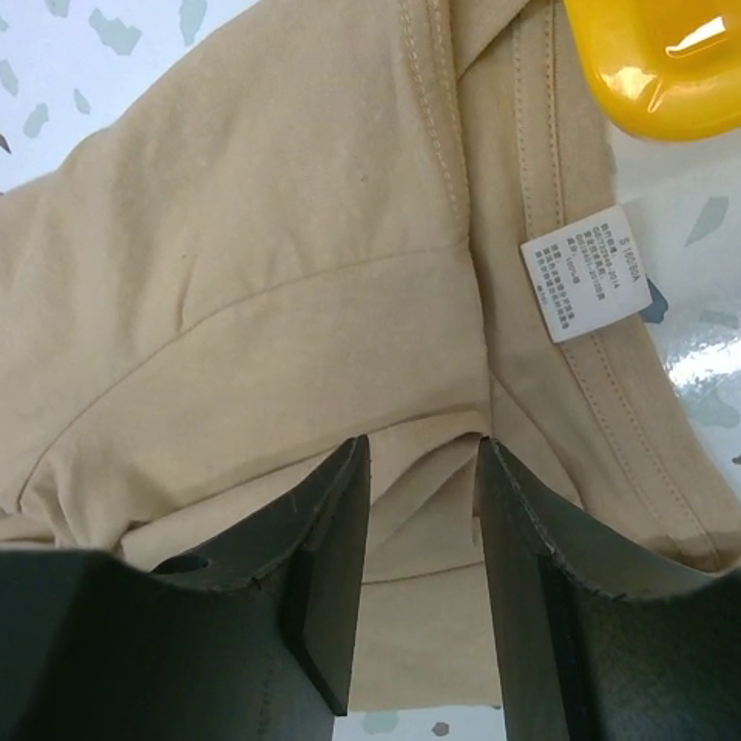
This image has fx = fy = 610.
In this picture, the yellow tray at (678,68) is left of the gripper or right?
The answer is right.
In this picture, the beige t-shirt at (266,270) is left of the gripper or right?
The answer is left.
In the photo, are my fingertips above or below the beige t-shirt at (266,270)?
The fingertips appear below the beige t-shirt at (266,270) in the photo.
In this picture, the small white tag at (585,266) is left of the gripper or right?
The answer is right.
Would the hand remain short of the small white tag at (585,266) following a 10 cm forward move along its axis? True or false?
False
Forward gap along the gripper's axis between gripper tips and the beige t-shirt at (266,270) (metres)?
I'd say 0.068 m.
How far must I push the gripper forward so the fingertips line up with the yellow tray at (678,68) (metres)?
Approximately 0.027 m.
